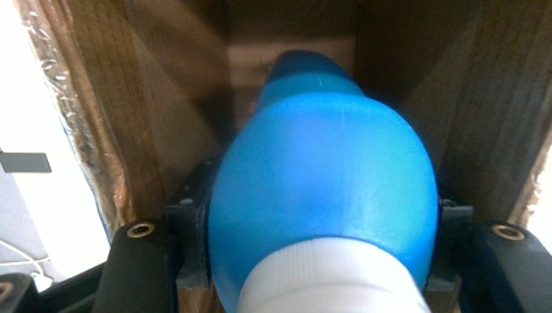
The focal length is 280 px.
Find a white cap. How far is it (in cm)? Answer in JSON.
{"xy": [328, 274], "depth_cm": 5.0}
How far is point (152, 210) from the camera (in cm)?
7.2
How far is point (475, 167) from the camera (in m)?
0.079
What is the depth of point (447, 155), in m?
0.078
